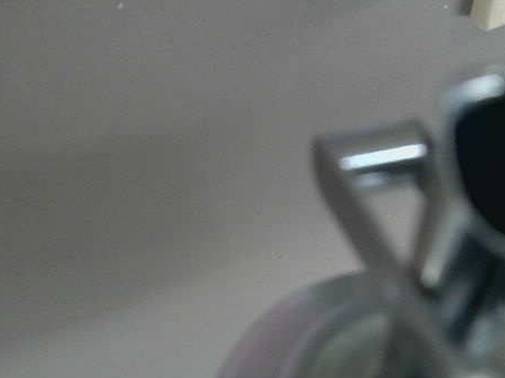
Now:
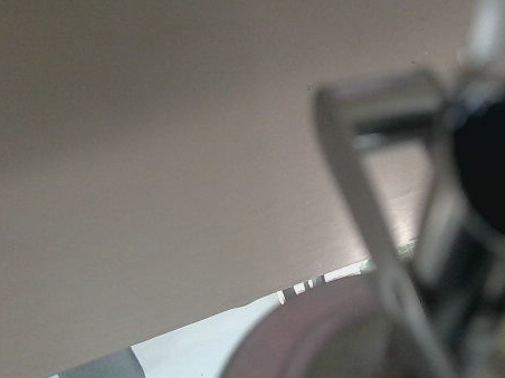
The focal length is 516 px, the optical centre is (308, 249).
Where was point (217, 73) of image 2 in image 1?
[188, 252]
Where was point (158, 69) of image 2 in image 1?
[130, 255]
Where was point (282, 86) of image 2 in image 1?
[254, 257]
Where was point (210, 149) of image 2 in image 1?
[190, 320]
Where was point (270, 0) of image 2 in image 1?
[231, 187]
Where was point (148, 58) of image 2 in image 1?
[120, 246]
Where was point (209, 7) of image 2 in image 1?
[174, 198]
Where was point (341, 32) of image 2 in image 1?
[303, 207]
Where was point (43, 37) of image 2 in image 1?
[17, 238]
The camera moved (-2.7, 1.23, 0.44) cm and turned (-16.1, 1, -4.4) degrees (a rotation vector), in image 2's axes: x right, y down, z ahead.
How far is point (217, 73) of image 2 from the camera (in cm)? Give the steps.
Match in image 1: (188, 252)
Lens distortion: small
Without the rotation = (188, 252) rotated by (16.1, -1, 4.4) degrees = (179, 93)
Disparity in x = 179 - 217 = -38 px
Pixels from centre = 179 - 308 = -129 px
Depth = (focal length * move right - pixels from centre * move ahead) / disparity = (516 * (-2.7) - (-129) * 0.44) / (-38) = (-1393.2 - (-56.76)) / (-38) = -1336.44 / (-38) = 35.2 cm
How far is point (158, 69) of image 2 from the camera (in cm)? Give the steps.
Match in image 1: (130, 255)
Lens distortion: small
Without the rotation = (130, 255) rotated by (16.1, -1, 4.4) degrees = (118, 91)
Disparity in x = 118 - 158 = -40 px
Pixels from centre = 118 - 308 = -190 px
Depth = (focal length * move right - pixels from centre * move ahead) / disparity = (516 * (-2.7) - (-190) * 0.44) / (-40) = (-1393.2 - (-83.6)) / (-40) = -1309.6 / (-40) = 32.7 cm
